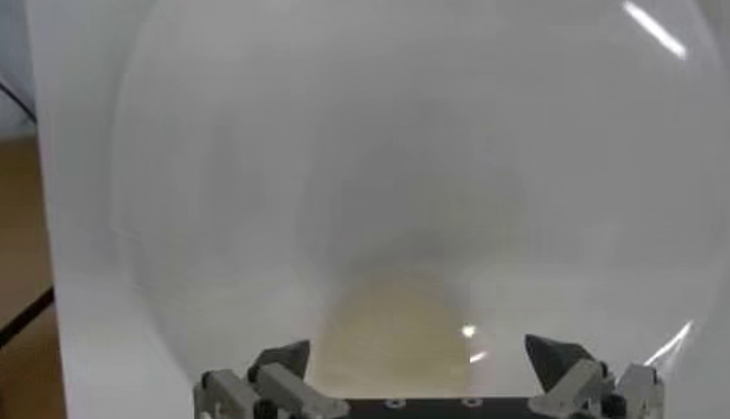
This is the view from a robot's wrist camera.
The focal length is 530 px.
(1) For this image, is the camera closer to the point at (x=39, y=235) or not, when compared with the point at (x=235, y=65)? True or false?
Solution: false
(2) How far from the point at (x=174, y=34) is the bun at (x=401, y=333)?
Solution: about 7.1in
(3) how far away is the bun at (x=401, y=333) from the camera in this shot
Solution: about 10.9in
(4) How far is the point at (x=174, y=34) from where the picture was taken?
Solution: about 9.7in
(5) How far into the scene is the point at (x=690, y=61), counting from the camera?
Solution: about 10.6in
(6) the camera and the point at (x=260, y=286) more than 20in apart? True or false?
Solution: false
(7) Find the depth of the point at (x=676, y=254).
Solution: about 11.2in
